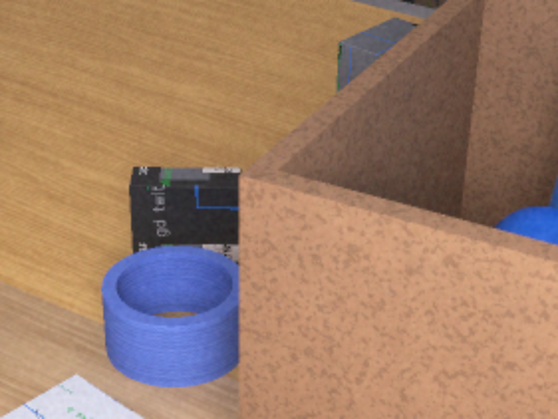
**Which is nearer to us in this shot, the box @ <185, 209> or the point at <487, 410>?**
It's the point at <487, 410>.

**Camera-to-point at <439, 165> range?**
Looks like 796 millimeters.

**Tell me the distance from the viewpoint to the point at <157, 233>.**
Depth: 895 millimeters.

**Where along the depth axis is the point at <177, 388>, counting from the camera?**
Roughly 785 millimeters from the viewpoint.

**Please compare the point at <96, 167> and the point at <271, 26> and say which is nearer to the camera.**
The point at <96, 167> is closer.

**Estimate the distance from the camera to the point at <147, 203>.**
Depth: 883 millimeters.

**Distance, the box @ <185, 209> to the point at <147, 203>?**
Roughly 27 millimeters in a straight line.

